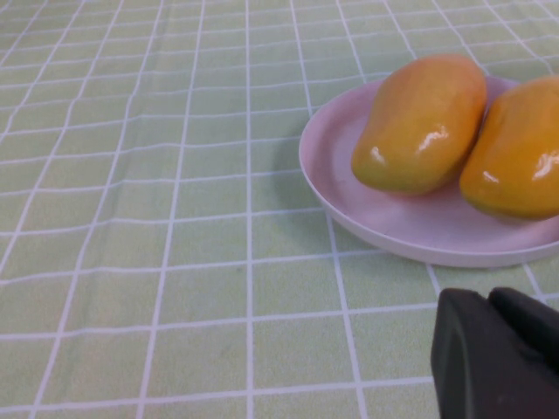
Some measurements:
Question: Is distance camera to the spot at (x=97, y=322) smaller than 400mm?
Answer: yes

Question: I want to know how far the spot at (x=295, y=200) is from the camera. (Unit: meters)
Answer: 0.325

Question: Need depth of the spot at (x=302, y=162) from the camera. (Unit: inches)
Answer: 12.5

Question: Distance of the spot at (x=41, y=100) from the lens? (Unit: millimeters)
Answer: 449

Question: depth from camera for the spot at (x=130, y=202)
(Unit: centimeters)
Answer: 33.6

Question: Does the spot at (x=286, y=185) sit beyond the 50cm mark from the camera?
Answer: no

